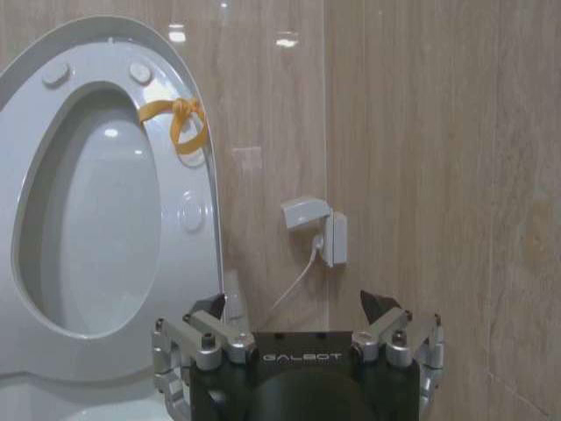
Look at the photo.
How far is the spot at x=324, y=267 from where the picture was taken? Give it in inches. Somewhere near 29.7 in.
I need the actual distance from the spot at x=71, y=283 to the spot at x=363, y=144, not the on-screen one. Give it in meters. About 0.605 m apart.
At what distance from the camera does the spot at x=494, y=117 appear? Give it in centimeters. 31.9 cm, roughly.
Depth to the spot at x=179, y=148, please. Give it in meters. It's about 0.403 m away.
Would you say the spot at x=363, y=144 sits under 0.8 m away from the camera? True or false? true
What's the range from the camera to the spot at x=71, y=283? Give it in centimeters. 43.1 cm, roughly.
